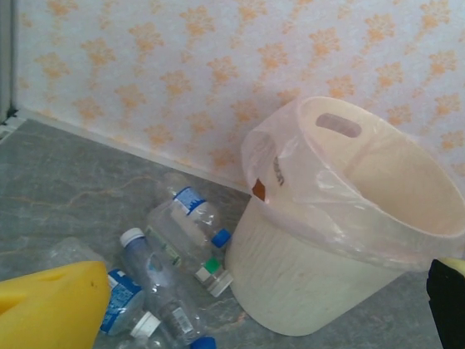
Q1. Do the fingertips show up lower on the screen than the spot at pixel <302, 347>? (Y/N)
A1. N.

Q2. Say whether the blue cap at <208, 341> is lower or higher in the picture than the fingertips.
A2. Lower.

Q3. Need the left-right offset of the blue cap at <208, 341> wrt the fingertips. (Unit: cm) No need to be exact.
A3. 7 cm to the left.

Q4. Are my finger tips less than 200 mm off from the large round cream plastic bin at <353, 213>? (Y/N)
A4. N.

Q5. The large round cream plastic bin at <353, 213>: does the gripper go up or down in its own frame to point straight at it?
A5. Down.

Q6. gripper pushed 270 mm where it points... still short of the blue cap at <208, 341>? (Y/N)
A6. N.

